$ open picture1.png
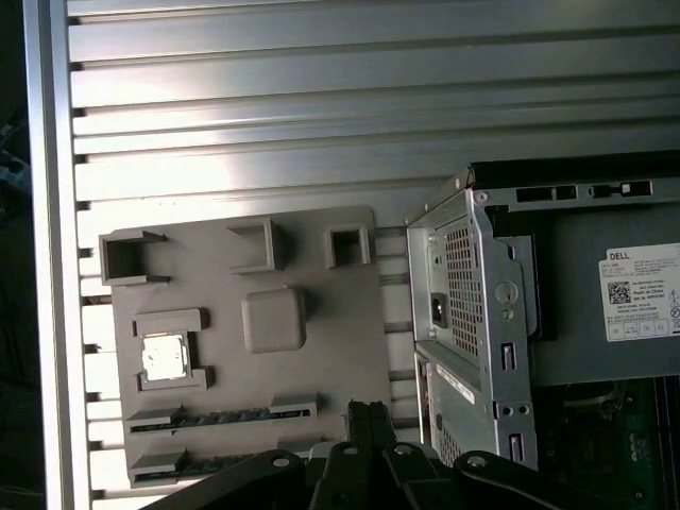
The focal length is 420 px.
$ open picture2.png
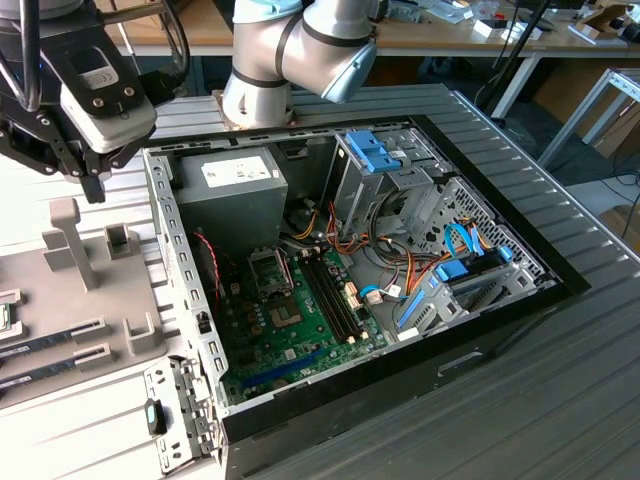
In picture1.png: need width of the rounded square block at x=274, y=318 3.0cm
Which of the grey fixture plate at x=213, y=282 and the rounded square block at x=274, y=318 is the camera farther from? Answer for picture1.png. The grey fixture plate
